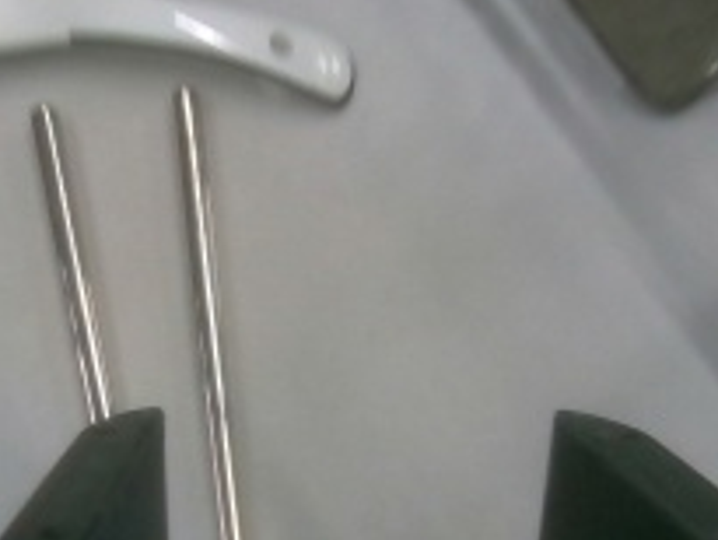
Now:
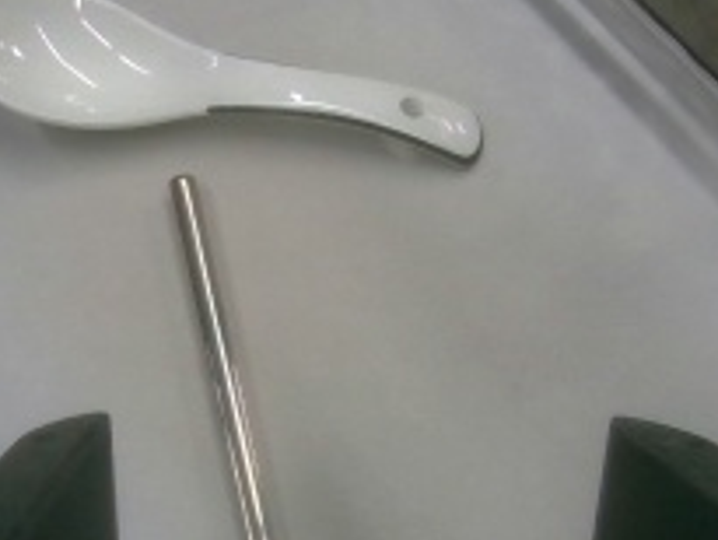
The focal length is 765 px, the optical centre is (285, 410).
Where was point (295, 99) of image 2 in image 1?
[161, 29]
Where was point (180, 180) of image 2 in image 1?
[42, 113]
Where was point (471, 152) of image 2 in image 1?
[342, 95]
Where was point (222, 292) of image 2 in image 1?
[84, 233]
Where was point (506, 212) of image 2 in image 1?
[372, 157]
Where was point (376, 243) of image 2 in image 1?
[242, 186]
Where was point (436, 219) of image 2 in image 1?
[302, 162]
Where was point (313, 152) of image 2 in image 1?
[182, 86]
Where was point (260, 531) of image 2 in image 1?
hidden
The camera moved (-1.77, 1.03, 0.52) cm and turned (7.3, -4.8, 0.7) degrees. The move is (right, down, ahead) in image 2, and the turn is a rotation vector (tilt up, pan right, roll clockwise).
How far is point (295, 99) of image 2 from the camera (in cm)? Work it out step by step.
Match in image 1: (161, 29)
Lens distortion: small
Without the rotation = (161, 29) rotated by (-7.3, 4.8, -0.7) degrees = (227, 148)
Shift in x = 227 - 295 = -68 px
Pixels from centre = 227 - 285 = -58 px
Depth = (focal length · move right - pixels from centre · move ahead) / shift = (765 · (-1.77) - (-58) · 0.52) / (-68) = (-1354.05 - (-30.16)) / (-68) = -1323.89 / (-68) = 19.5 cm
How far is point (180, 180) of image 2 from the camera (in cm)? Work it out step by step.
Match in image 1: (42, 113)
Lens distortion: small
Without the rotation = (42, 113) rotated by (-7.3, 4.8, -0.7) degrees = (116, 228)
Shift in x = 116 - 180 = -64 px
Pixels from centre = 116 - 285 = -169 px
Depth = (focal length · move right - pixels from centre · move ahead) / shift = (765 · (-1.77) - (-169) · 0.52) / (-64) = (-1354.05 - (-87.88)) / (-64) = -1266.17 / (-64) = 19.8 cm
